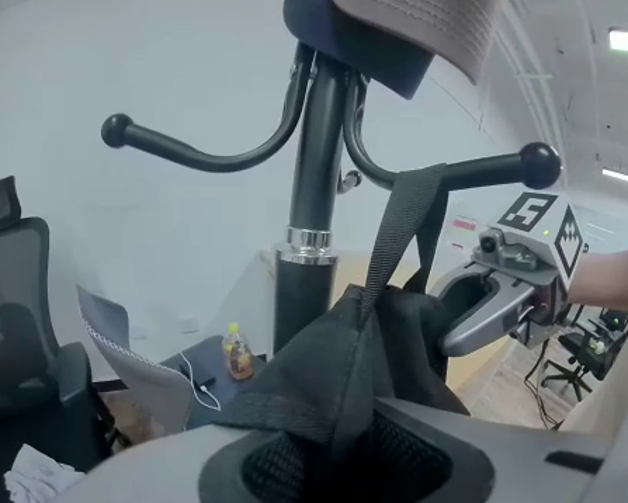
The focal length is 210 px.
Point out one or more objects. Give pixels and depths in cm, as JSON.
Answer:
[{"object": "coat rack", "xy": [311, 139], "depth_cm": 13.8}]

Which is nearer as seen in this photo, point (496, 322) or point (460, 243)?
point (496, 322)

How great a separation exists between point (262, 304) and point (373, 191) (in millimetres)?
988

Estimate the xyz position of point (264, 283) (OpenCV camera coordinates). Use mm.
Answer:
(-274, 170, 1157)

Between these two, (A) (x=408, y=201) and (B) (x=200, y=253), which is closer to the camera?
(A) (x=408, y=201)

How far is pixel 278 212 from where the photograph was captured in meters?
1.103

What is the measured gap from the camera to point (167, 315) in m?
0.961

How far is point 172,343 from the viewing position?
99.4 cm

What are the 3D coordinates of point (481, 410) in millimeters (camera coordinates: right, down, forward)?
(1090, 1008, 879)

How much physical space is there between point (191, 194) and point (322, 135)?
3.188ft

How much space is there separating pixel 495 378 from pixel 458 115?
225.6 centimetres

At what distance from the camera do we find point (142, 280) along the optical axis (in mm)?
881

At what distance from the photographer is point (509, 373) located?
1.140 m

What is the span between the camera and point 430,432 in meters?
0.051

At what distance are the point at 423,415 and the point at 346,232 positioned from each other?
130.7 cm

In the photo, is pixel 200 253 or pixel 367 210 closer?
pixel 200 253

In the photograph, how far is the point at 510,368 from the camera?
3.869 ft

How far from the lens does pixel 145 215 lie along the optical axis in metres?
0.837
